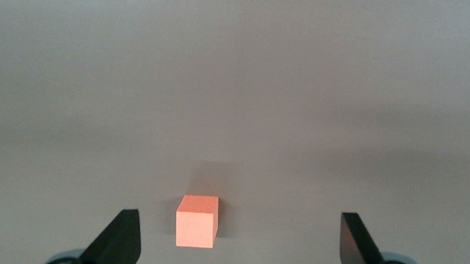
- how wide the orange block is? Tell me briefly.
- About 6.6 centimeters, judging by the image.
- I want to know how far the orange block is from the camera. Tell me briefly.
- Its depth is about 55.7 centimeters.
